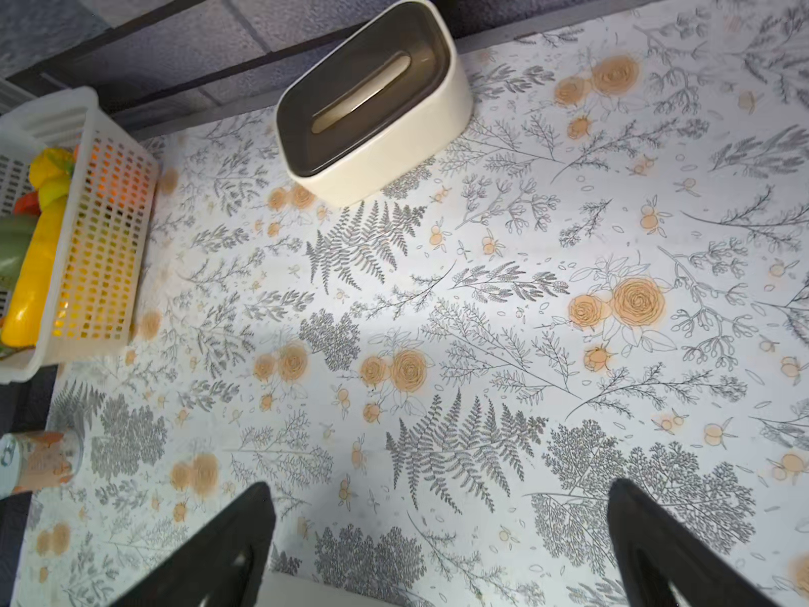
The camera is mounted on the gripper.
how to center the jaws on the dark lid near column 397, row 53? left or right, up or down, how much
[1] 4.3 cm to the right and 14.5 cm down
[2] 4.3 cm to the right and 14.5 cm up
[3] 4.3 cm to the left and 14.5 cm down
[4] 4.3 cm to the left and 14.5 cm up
[4]
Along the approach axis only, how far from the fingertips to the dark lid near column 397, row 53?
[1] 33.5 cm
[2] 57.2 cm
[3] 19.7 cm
[1]
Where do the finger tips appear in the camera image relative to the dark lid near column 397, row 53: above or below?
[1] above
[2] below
[2]
